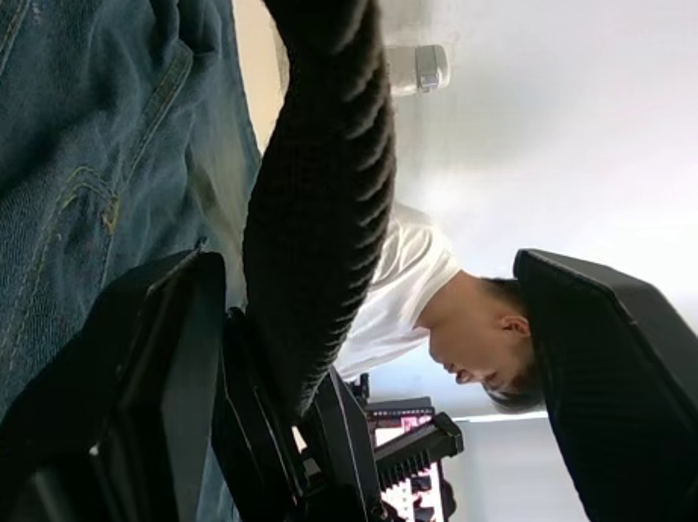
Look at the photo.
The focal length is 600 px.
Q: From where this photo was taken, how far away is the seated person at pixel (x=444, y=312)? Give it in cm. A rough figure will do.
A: It's 95 centimeters away.
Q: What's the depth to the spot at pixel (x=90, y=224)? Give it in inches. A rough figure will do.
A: Looks like 8 inches.
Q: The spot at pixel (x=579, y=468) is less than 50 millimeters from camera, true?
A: no
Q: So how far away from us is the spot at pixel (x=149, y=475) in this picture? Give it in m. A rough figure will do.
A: That's 0.06 meters.
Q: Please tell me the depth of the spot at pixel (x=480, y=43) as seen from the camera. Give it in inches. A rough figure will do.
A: About 31 inches.
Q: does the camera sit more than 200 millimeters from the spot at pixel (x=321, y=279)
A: no
